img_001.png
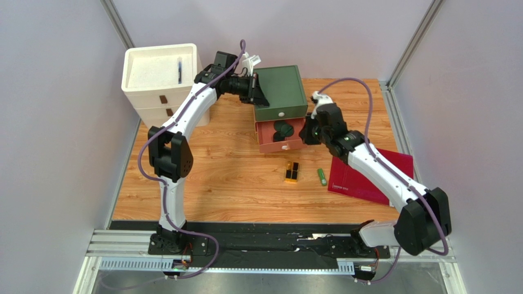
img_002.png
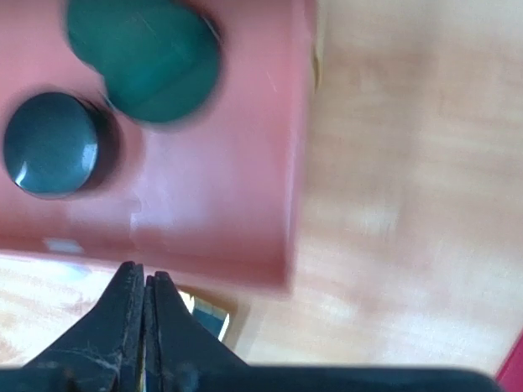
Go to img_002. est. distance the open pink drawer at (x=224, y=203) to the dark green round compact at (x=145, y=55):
6.9 centimeters
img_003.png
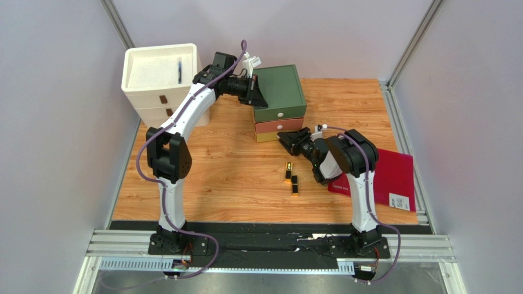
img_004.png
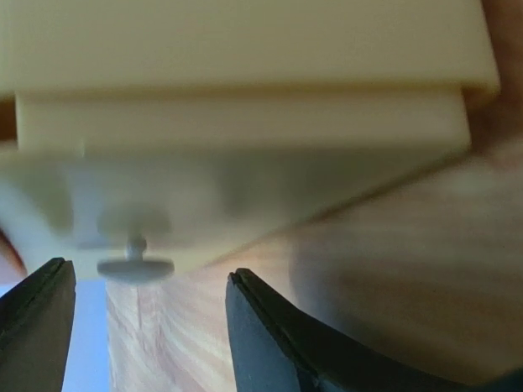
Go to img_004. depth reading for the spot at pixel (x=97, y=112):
6.7 centimeters
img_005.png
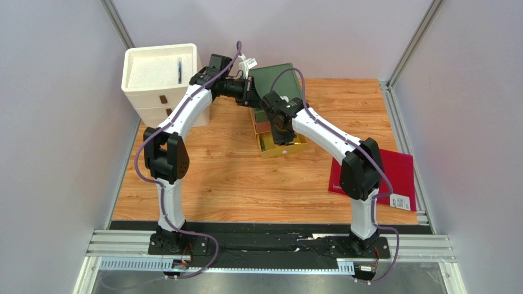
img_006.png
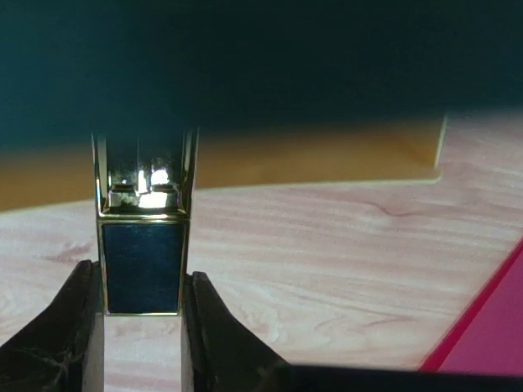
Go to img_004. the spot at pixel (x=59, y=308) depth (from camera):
12.7 centimeters
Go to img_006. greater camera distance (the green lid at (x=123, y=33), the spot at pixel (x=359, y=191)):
the spot at pixel (x=359, y=191)
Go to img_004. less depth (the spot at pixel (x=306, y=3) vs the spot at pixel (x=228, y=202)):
the spot at pixel (x=306, y=3)
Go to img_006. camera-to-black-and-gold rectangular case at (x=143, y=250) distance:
13.1 centimeters
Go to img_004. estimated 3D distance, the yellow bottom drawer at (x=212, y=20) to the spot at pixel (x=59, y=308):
8.7 centimeters
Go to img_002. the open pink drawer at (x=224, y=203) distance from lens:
23.2 centimeters
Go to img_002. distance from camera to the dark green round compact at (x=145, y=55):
21.7 centimeters
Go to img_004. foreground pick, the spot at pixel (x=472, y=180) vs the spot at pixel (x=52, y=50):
the spot at pixel (x=52, y=50)
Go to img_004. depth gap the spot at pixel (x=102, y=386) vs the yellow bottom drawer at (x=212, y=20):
65.8 centimeters
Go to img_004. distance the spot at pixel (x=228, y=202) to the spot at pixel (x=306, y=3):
4.3 centimeters
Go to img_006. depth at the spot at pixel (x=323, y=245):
28.5 centimeters
